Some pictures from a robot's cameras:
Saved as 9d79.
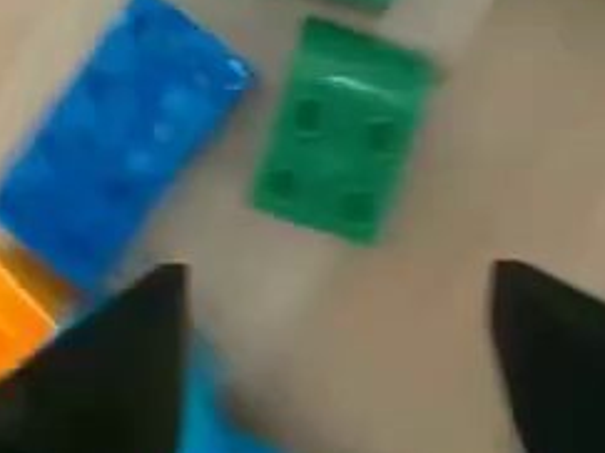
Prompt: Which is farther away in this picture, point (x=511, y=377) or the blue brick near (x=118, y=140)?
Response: the blue brick near (x=118, y=140)

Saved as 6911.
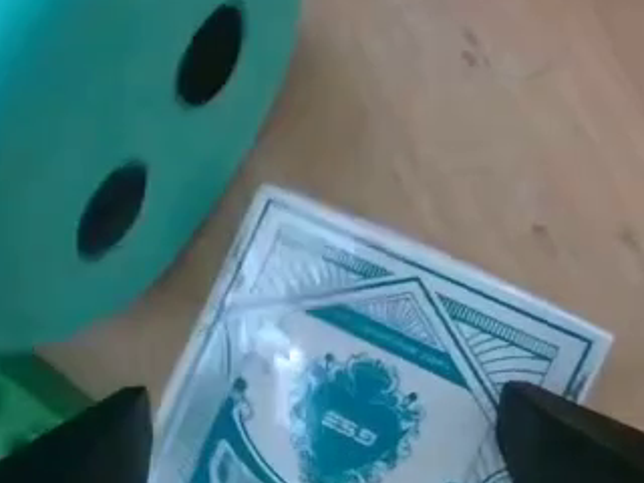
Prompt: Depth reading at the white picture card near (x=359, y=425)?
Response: 0.122 m

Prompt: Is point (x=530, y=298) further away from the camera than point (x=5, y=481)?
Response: yes

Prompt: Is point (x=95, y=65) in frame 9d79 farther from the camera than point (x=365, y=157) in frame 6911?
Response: yes

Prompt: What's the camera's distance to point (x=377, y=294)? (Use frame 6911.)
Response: 0.123 m

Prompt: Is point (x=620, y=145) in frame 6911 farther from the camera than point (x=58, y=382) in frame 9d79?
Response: yes

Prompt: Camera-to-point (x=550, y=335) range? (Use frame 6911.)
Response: 0.119 m

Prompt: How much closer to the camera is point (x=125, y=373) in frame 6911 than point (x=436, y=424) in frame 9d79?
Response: 0.083 m

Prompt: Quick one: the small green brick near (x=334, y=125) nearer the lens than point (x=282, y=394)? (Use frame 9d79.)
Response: yes

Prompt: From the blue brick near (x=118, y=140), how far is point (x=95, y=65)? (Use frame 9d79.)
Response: 0.017 m

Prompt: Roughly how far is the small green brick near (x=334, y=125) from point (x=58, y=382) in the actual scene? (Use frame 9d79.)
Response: 0.118 m

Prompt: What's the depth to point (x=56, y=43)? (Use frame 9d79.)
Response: 0.195 m

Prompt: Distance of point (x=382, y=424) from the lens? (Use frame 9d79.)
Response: 0.210 m

